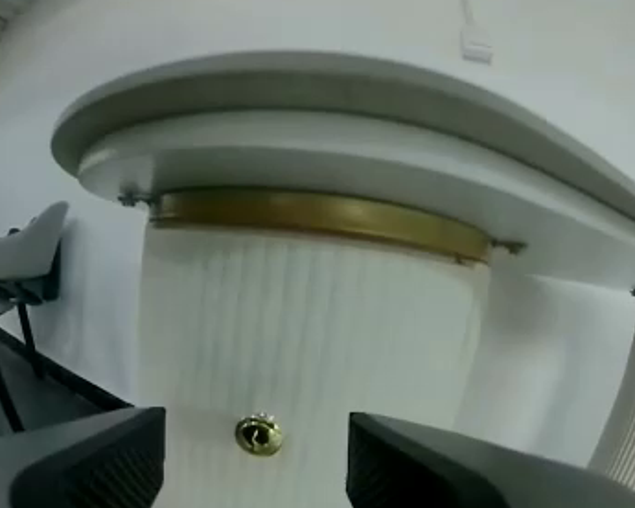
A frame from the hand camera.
Which sits closer to the camera, the tabletop located at [402, 115] or point [273, 30], in this frame?
The tabletop located at [402, 115], by the look of it.
For this image, determine the depth of point [11, 199]. [cm] A rough figure will do.
Its depth is about 88 cm.
Estimate the extra distance from the camera to point [392, 43] compared with point [372, 98]. [cm] A rough figure will do.
It's 60 cm deeper.
depth of point [57, 339]
[cm] A rough figure will do.
The depth is 79 cm.
From the viewpoint of this shot, is point [422, 150] under 5 cm away?
no
Checking: how far is point [472, 150] from my camera right now? [cm] A rough figure will do.
10 cm, roughly.
how far away is the tabletop located at [402, 115] from point [472, 150]
[cm] A rough figure will do.
I'd say 3 cm.
Based on this photo, what's the distance between point [57, 339] and point [372, 98]? [cm] A rough figure will do.
About 135 cm apart.
